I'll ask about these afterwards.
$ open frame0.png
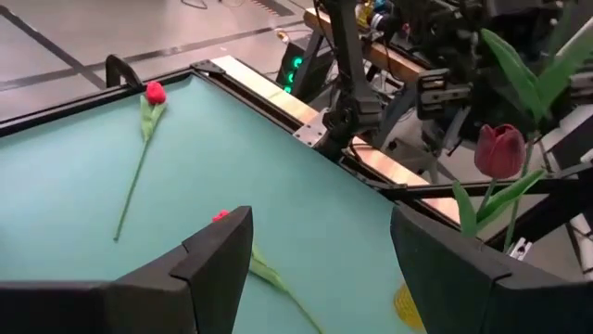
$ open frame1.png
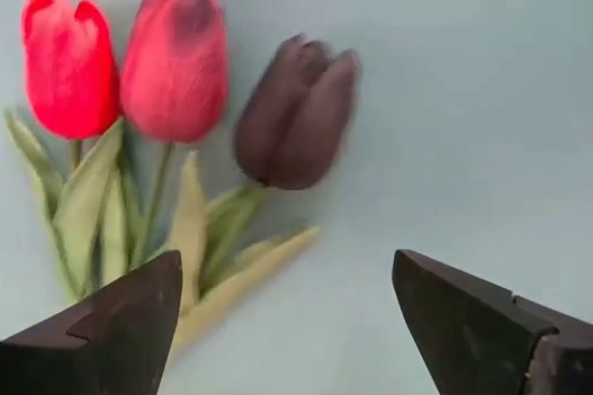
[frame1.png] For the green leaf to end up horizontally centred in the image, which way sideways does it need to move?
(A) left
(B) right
(B)
